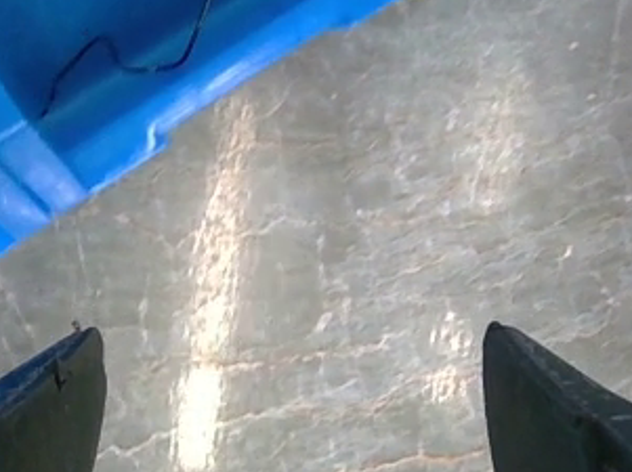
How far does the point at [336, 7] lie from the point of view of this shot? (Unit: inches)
About 10.4 inches.
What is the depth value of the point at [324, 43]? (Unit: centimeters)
About 32.2 centimeters.
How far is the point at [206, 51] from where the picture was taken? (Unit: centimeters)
About 26.2 centimeters.
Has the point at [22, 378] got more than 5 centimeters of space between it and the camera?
Yes.
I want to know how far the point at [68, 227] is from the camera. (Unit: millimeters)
About 302 millimeters.
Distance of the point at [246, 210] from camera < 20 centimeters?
No.
